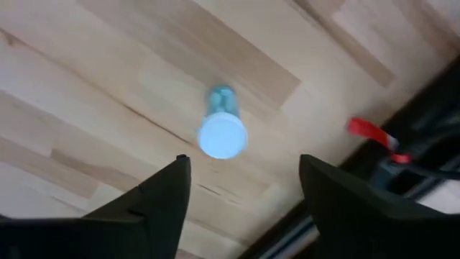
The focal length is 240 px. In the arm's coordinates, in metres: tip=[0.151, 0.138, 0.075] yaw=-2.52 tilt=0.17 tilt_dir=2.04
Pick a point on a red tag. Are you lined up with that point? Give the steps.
Red tag: at (370, 133)
Spot straight below the gripper: (245, 95)
Offset right in the picture ~ 0.102 m
Offset up in the picture ~ -0.029 m
Picture right, in the arm's axes = (cos(yaw), sin(yaw)) = (cos(-2.52), sin(-2.52)) = (-0.813, -0.582)
Picture up, in the arm's axes = (-sin(yaw), cos(yaw)) = (0.582, -0.813)
Move = offset right * picture right + offset up * picture up = 0.102 * (-0.813, -0.582) + (-0.029) * (0.582, -0.813) = (-0.100, -0.036) m
New position = tip + move = (0.151, 0.138) + (-0.100, -0.036) = (0.051, 0.102) m
Length of the move = sqrt((-0.100)**2 + (-0.036)**2) = 0.106 m
Lined up (within 0.02 m)? 0.106 >= 0.02, so no
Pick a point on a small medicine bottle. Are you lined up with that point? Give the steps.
Small medicine bottle: at (223, 134)
Spot straight below the gripper: (245, 95)
Offset right in the picture ~ -0.014 m
Offset up in the picture ~ 0.003 m
Picture right, in the arm's axes = (cos(yaw), sin(yaw)) = (cos(-2.52), sin(-2.52)) = (-0.813, -0.582)
Picture up, in the arm's axes = (-sin(yaw), cos(yaw)) = (0.582, -0.813)
Move = offset right * picture right + offset up * picture up = -0.014 * (-0.813, -0.582) + 0.003 * (0.582, -0.813) = (0.013, 0.006) m
New position = tip + move = (0.151, 0.138) + (0.013, 0.006) = (0.164, 0.144) m
Length of the move = sqrt(0.013**2 + 0.006**2) = 0.014 m
Lined up (within 0.02 m)? 0.014 < 0.02, so yes
